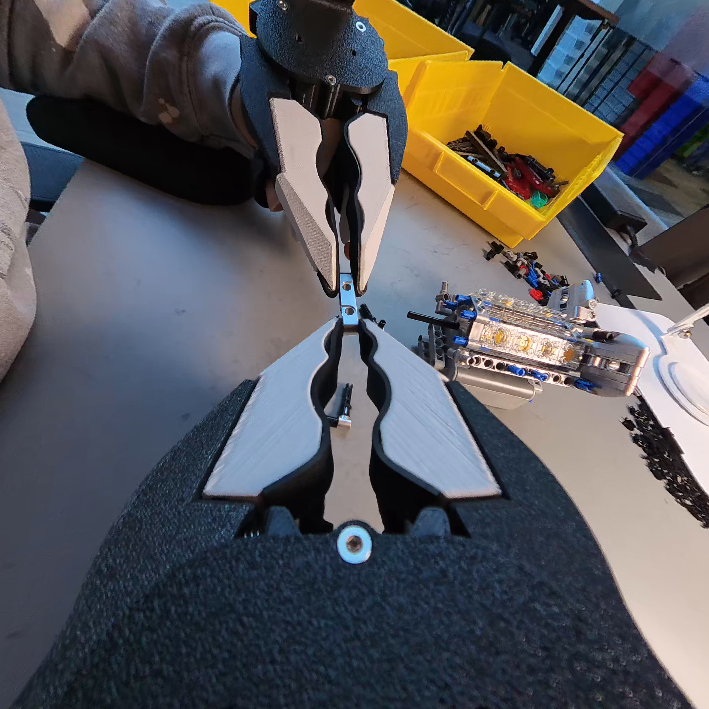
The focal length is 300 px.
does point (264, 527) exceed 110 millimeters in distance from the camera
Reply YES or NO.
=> NO
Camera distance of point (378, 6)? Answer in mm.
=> 450 millimeters, roughly.
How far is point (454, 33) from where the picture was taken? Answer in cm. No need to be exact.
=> Somewhere near 219 centimeters.
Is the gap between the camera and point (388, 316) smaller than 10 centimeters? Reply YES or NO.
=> NO
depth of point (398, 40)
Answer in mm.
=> It's roughly 465 millimeters from the lens.
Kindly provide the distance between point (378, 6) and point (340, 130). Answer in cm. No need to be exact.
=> I get 47 centimeters.
